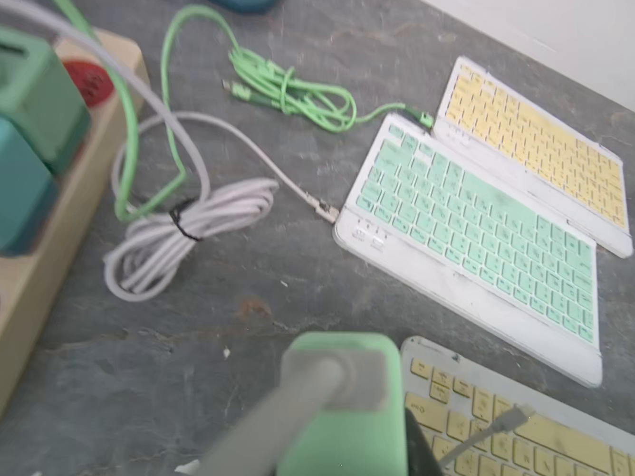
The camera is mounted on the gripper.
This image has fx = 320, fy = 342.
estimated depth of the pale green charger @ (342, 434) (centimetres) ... 6.5
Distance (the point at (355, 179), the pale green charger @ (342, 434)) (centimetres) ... 22.1
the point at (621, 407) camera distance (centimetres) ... 23.8
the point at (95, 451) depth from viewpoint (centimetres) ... 16.1
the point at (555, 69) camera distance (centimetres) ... 47.1
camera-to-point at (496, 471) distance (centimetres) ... 19.3
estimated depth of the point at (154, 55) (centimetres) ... 27.0
